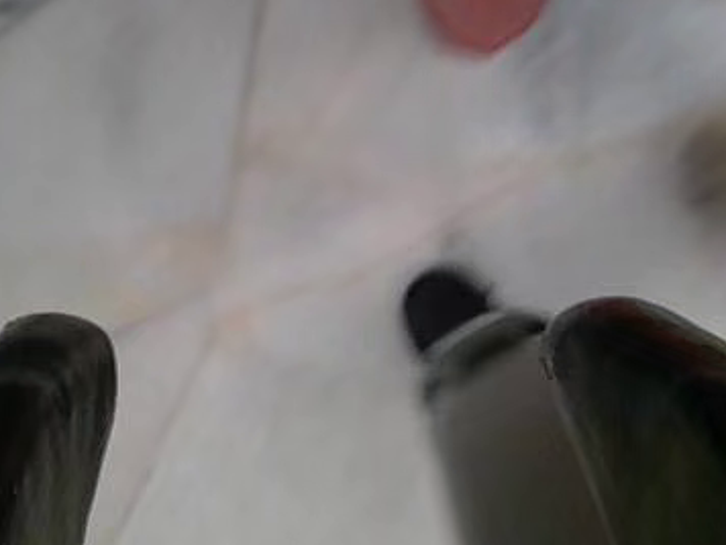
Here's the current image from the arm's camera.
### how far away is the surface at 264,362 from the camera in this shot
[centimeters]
I'd say 66.0 centimeters.

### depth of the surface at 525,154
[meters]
I'd say 0.626 meters.

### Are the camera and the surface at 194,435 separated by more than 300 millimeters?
yes

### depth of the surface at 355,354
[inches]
I'd say 25.7 inches.

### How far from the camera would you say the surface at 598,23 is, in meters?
Roughly 0.614 meters.

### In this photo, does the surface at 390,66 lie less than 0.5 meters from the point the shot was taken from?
no

